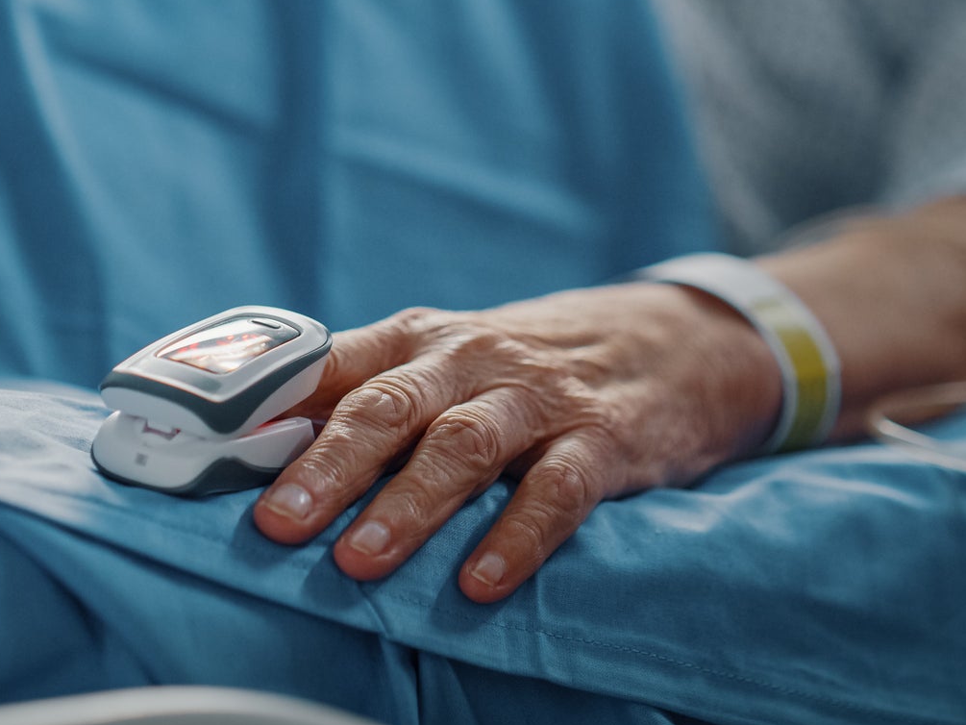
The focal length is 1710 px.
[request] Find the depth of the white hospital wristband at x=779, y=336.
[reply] Roughly 0.483 metres.
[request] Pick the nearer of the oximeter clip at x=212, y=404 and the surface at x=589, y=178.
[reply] The oximeter clip at x=212, y=404.
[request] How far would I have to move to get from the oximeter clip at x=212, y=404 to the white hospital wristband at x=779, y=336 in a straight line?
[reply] Roughly 0.193 metres.
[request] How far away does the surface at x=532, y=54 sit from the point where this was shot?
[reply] Roughly 0.589 metres.
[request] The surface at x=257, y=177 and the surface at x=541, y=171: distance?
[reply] Roughly 0.100 metres.
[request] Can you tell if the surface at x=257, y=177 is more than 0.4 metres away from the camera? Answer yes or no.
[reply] Yes.
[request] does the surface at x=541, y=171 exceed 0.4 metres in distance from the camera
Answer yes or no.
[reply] Yes.
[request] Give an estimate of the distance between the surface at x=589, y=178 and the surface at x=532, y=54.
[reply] Roughly 0.048 metres.
